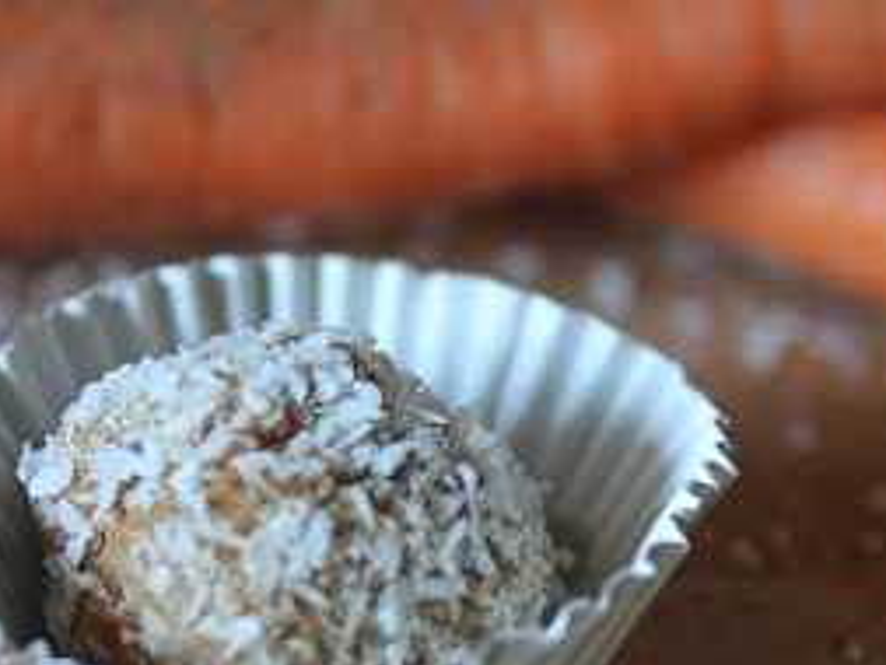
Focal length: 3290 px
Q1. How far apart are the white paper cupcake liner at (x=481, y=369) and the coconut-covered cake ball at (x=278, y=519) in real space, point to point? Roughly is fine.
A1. approx 3 centimeters

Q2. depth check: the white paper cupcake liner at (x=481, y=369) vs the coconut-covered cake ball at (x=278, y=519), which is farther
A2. The white paper cupcake liner is farther.

